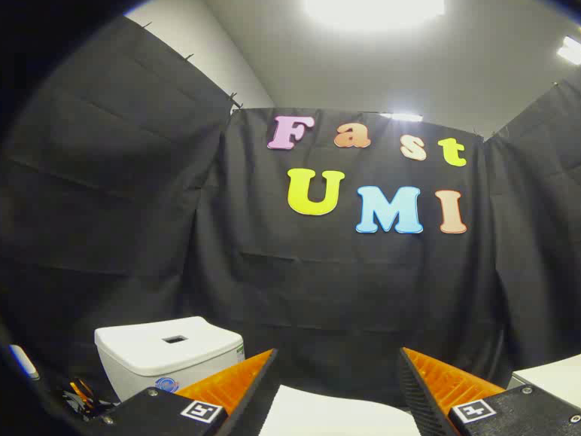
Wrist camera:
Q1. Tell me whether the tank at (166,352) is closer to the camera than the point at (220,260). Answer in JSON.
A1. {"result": true}

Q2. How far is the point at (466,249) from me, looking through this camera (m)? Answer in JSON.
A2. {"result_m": 1.09}

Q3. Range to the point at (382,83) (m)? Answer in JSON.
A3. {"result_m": 2.75}

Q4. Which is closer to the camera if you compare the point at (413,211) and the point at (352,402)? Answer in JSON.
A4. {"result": "point at (352,402)"}

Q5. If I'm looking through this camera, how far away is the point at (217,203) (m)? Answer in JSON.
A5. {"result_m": 1.39}

